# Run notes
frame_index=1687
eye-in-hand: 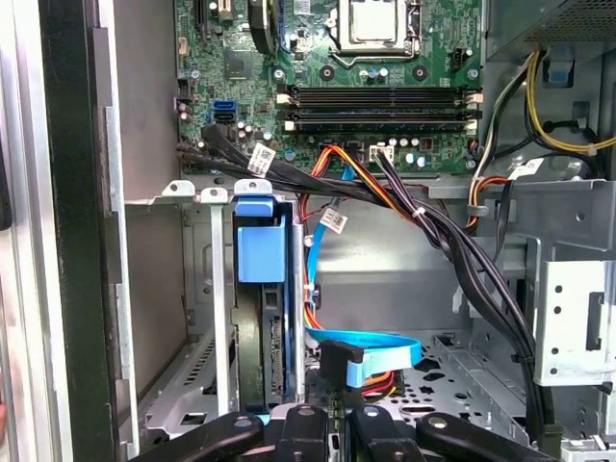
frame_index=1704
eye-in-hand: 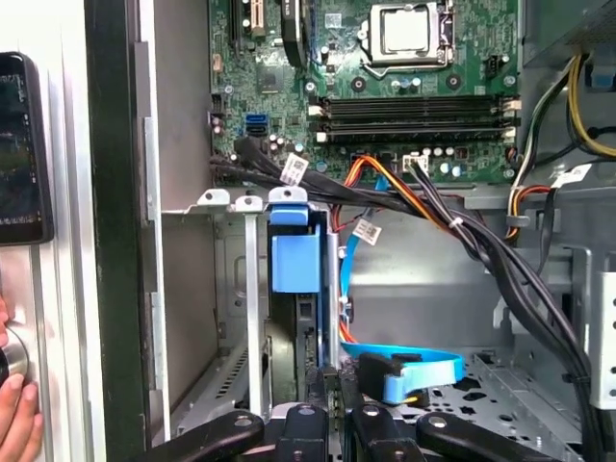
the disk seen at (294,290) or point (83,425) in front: the disk seen at (294,290)
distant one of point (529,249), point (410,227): point (410,227)
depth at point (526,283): 0.24 m
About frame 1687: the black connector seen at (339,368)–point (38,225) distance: 0.31 m
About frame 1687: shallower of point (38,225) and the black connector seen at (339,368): the black connector seen at (339,368)
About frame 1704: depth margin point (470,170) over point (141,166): 0.14 m
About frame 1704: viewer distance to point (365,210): 0.27 m
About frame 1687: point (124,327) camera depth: 0.17 m
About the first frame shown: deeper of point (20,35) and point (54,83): point (20,35)
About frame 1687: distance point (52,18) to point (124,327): 0.13 m
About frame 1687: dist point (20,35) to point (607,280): 0.45 m
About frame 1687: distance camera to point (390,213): 0.34 m
